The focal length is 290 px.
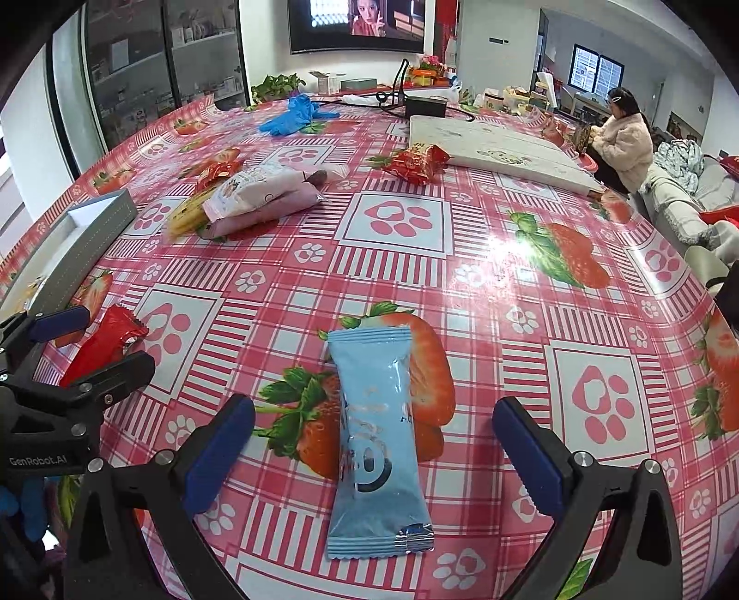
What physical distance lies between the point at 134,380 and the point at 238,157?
0.296m

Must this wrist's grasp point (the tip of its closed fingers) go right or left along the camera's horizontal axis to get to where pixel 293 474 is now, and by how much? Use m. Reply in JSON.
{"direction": "left", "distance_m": 0.031}

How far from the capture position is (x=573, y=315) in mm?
137

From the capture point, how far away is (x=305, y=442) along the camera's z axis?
10.1cm

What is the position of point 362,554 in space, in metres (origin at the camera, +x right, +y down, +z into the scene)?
(-0.003, 0.081, 0.071)

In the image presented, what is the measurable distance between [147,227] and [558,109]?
4.777 feet

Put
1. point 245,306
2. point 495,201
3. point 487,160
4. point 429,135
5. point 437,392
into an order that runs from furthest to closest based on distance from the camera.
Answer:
point 429,135 > point 487,160 > point 495,201 > point 245,306 > point 437,392

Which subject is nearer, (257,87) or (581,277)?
(581,277)

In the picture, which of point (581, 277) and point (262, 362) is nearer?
point (262, 362)

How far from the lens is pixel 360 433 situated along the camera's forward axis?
0.090 m

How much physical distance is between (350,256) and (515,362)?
0.347 ft

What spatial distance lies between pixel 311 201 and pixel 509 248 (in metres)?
0.137

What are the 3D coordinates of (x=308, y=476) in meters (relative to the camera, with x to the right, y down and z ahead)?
(-0.024, 0.060, 0.093)

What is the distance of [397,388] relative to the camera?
3.97 inches

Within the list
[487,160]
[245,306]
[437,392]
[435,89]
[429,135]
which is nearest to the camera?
[437,392]

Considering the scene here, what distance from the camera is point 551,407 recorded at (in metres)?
0.106

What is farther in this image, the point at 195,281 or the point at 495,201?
the point at 495,201

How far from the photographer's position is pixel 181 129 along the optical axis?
0.417 meters

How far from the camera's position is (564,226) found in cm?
19.2

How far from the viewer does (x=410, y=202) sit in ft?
0.649

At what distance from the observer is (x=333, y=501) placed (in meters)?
0.087

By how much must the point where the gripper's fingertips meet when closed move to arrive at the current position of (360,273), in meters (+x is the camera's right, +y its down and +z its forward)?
(-0.007, -0.059, 0.025)

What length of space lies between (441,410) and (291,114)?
44.7 centimetres

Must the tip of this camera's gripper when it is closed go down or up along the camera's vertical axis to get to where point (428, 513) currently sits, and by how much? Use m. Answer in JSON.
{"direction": "down", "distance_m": 0.035}

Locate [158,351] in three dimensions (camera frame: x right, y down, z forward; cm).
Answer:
(-11.7, 2.0, 12.3)

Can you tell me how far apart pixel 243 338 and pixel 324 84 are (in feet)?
7.821

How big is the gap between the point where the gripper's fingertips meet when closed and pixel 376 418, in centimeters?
3.6
